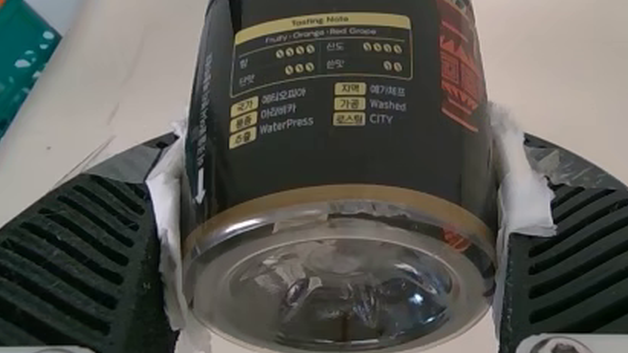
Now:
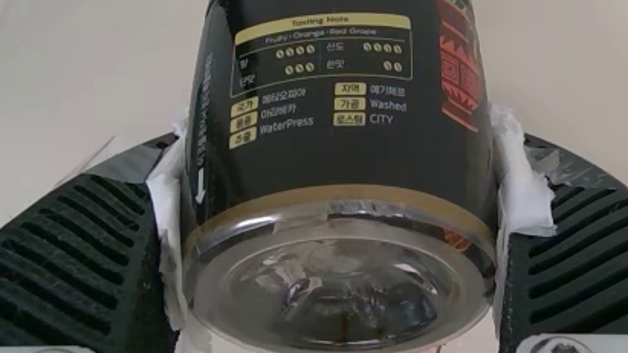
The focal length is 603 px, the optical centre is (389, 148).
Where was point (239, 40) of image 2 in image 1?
on the gripper
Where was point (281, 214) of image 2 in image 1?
moved
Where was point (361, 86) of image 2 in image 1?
moved
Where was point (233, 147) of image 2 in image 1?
on the gripper
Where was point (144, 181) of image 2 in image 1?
on the gripper
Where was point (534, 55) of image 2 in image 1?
out of view
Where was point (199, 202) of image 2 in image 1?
on the gripper
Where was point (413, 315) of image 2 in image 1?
on the gripper
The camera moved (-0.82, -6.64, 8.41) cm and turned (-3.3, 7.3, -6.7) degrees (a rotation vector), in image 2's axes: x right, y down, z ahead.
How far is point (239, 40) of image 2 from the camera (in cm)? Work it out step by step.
In image 1: it moves with the camera, so can't triangulate
Estimated depth ≈ 10.7 cm
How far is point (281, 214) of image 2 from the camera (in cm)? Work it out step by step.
In image 1: it moved, so can't triangulate
Estimated depth ≈ 8.9 cm
